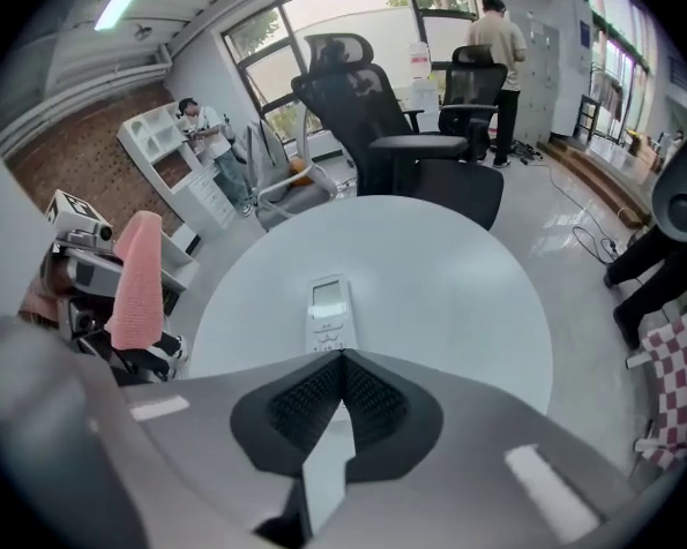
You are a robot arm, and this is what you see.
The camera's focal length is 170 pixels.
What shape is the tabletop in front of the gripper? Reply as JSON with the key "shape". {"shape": "round"}
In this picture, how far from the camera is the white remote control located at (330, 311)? 201 millimetres
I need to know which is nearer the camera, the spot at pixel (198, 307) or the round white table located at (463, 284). The round white table located at (463, 284)
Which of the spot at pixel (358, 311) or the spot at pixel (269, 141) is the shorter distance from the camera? The spot at pixel (358, 311)
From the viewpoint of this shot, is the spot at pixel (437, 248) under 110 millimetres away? No
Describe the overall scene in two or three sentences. This is a wide, fisheye view of a bright indoor room with large windows, seen from above a gripper. A white table with a remote control on it stands in the middle, with black office chairs behind it. A few people are standing around the room, and there are white shelves by a wall on the left.
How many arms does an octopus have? An octopus has eight arms.
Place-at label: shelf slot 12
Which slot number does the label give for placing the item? Slot 12
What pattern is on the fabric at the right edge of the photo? A checkered pattern
